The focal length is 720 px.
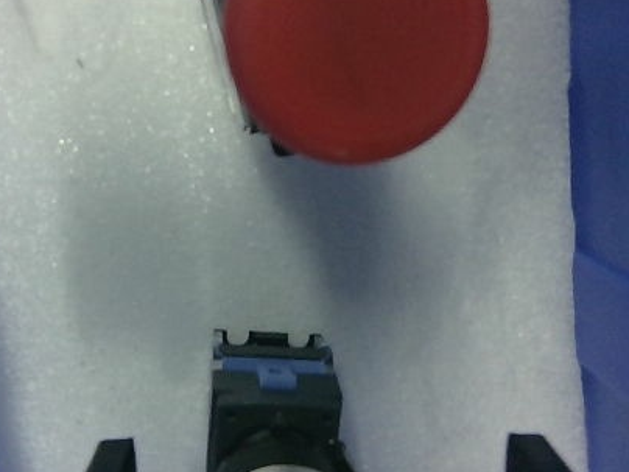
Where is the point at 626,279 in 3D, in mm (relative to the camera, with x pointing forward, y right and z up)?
(178, 74, -10)

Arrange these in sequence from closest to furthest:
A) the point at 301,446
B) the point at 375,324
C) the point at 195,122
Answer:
the point at 301,446
the point at 195,122
the point at 375,324

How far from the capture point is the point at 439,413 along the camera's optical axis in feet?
0.672

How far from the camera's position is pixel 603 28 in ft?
0.559

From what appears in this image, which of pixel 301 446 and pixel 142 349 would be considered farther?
pixel 142 349

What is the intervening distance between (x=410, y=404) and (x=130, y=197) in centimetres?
9.5

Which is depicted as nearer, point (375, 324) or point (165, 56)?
point (165, 56)

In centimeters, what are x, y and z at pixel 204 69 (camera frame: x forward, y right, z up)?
(17.3, -2.7, 4.0)

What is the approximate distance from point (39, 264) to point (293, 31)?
110 millimetres

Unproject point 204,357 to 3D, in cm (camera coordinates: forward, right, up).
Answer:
(19.0, -2.9, -3.2)

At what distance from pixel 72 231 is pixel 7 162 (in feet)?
0.075

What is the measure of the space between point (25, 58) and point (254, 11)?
3.69 inches

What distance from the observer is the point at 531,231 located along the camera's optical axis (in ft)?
0.640

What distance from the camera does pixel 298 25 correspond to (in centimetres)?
9.7

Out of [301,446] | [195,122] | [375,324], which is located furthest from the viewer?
[375,324]

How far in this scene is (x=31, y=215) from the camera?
174 millimetres

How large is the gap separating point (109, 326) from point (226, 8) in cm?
11.0

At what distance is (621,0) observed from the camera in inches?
6.39

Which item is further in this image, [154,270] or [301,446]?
[154,270]

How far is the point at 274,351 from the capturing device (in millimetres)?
186

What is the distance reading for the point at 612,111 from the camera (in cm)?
17.3

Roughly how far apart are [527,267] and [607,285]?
20mm

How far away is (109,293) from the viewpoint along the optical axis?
0.182 m
